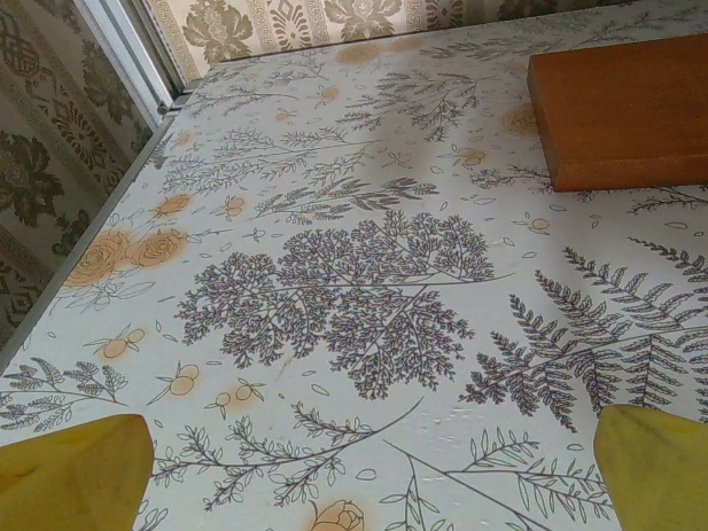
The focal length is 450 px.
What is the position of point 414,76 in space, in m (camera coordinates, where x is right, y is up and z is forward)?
(0.047, 0.145, 0.342)

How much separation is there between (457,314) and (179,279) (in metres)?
0.149

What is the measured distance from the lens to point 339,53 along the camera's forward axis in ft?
1.308

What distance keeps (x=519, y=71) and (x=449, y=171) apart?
0.121m

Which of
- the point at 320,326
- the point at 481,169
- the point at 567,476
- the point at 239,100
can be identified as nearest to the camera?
the point at 567,476

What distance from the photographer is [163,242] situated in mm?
267

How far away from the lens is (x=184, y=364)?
20.5 centimetres

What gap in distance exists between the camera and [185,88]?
1.503ft

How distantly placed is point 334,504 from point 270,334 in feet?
0.264

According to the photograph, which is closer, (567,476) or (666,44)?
(567,476)

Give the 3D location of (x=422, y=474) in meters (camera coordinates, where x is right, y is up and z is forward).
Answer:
(0.024, -0.072, 0.153)

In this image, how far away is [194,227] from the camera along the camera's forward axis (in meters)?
0.271

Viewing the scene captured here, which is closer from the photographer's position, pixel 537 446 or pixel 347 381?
pixel 537 446

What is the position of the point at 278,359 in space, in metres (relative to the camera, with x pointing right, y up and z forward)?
(-0.033, -0.041, 0.196)

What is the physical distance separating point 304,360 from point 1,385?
0.153m

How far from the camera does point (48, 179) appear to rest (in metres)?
0.350

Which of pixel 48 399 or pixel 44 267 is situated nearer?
pixel 48 399

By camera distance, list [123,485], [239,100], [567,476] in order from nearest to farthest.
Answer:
1. [123,485]
2. [567,476]
3. [239,100]

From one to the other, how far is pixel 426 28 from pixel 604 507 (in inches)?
15.67

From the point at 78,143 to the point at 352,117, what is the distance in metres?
0.240

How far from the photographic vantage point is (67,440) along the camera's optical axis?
0.262 ft

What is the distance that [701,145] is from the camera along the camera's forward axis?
0.208 meters

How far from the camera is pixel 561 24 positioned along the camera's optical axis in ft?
1.157
